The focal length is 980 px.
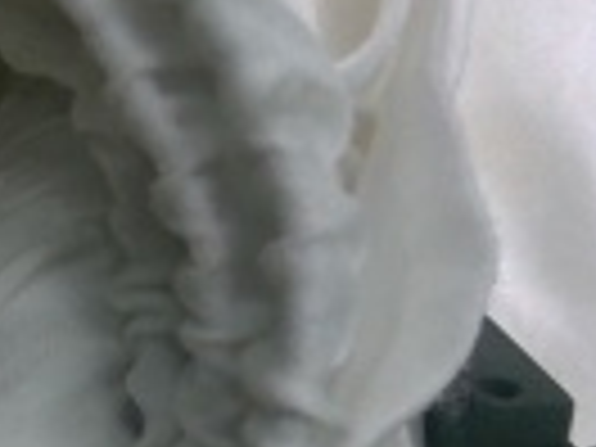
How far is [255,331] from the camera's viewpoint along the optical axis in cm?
6.8

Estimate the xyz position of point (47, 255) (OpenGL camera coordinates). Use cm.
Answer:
(-2.0, -0.2, -7.7)

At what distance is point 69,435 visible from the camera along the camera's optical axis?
72mm

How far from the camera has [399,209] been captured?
0.260ft

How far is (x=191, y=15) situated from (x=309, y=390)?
0.086 ft

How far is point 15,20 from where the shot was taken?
76 millimetres

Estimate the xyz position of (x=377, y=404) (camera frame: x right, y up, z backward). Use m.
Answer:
(0.005, -0.013, -0.073)

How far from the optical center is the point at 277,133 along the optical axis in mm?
66

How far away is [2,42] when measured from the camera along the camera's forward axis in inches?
3.05

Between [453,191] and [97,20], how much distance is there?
31 millimetres

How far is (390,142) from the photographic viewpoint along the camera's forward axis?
8.1cm

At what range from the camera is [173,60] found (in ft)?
0.222

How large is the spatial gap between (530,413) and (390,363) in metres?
0.014

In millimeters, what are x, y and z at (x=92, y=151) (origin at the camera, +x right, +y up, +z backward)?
(-16, 6, -75)

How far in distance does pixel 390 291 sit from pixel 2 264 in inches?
1.21

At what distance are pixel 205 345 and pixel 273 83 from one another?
18 millimetres

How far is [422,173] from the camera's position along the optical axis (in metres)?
0.080
